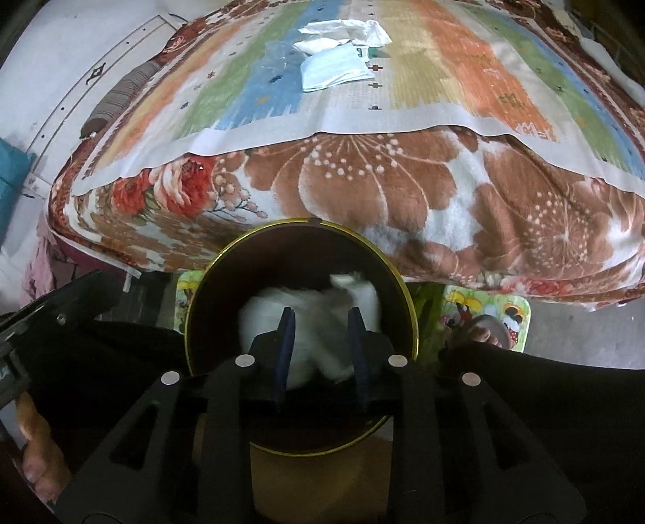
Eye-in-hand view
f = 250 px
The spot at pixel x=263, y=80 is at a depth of 30.3 cm.
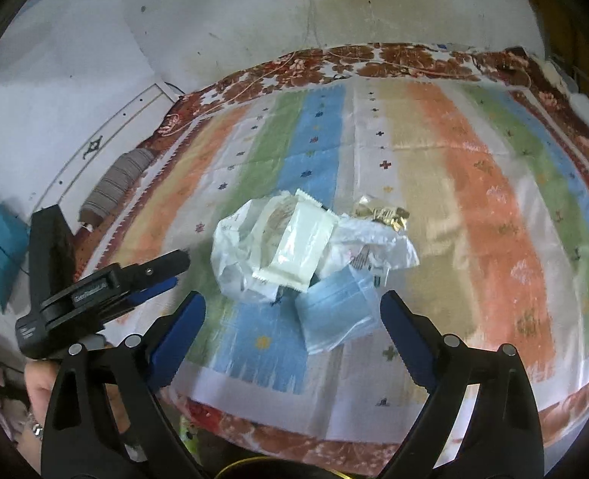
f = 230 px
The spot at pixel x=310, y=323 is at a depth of 24.2 cm.
